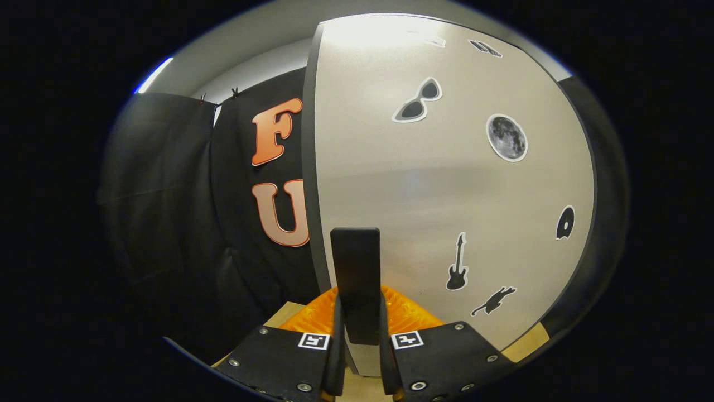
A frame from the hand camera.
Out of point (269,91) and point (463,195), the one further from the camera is point (269,91).
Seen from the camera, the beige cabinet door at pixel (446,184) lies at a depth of 0.129 meters.
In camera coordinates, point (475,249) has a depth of 0.129 meters.
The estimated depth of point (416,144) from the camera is 0.130 meters.
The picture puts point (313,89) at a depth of 0.140 meters.
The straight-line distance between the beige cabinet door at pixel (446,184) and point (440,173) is 0.011 meters.
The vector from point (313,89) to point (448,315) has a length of 0.300 meters.
